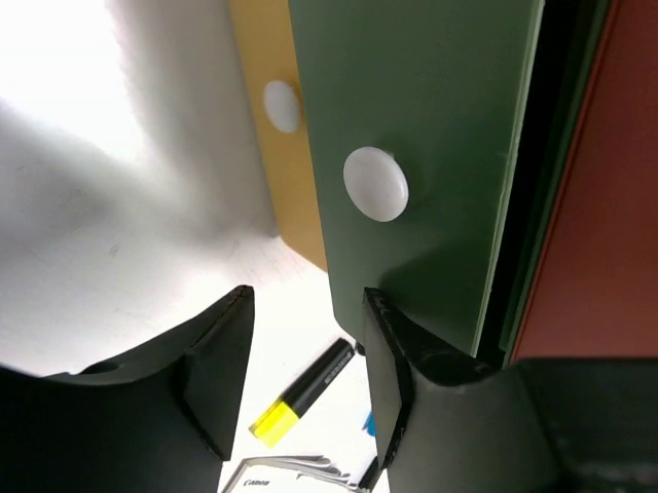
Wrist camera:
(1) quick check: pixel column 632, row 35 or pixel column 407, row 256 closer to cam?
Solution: Of pixel column 632, row 35 and pixel column 407, row 256, the lower depth value goes to pixel column 632, row 35.
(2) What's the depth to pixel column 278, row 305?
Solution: By my estimate, pixel column 278, row 305 is 11.0 inches from the camera.
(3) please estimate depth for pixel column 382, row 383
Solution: The z-distance from the camera to pixel column 382, row 383 is 3.9 inches.
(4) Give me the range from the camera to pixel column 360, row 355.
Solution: From the lens, pixel column 360, row 355 is about 15.3 inches away.
